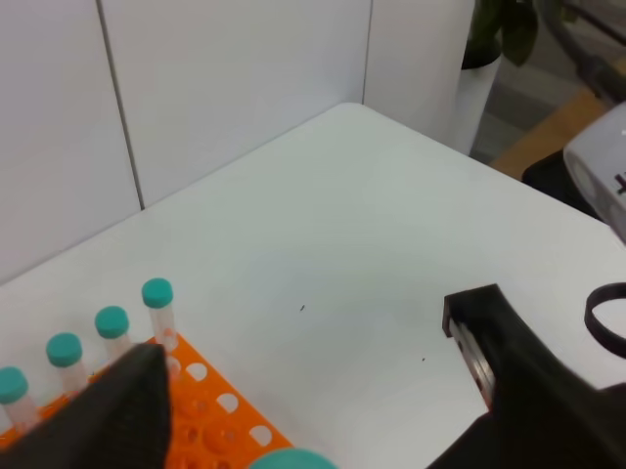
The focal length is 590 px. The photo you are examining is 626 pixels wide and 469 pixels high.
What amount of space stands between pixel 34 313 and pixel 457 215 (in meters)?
0.451

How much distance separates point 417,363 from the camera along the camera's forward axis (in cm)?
51.6

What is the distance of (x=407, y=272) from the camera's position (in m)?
0.607

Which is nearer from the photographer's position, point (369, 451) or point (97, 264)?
point (369, 451)

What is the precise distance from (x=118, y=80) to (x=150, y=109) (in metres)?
0.053

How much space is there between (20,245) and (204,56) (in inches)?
10.23

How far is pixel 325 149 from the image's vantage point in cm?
77.3

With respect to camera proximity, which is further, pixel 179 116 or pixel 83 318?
pixel 179 116

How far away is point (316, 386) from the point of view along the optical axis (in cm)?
49.9

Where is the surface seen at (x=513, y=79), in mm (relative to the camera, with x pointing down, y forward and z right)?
(-591, 2332, 780)

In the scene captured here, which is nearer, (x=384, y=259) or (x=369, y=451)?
(x=369, y=451)

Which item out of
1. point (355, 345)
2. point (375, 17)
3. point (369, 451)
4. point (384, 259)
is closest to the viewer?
point (369, 451)

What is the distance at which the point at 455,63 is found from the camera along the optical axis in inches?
42.01

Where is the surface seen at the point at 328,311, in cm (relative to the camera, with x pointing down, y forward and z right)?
(7.6, 56.2, 1.5)

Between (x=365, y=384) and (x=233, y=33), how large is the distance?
14.95 inches

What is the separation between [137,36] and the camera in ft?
1.777

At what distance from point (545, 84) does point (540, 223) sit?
1.783 metres

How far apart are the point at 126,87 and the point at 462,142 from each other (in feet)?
3.117

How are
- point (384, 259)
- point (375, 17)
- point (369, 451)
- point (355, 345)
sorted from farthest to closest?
point (375, 17)
point (384, 259)
point (355, 345)
point (369, 451)

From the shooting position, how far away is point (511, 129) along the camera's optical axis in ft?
6.722

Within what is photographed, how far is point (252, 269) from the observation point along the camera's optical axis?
1.969ft

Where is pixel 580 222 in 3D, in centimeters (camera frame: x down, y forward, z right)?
(-1.1, 69.3, 30.9)

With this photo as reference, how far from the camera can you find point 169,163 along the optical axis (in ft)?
2.168
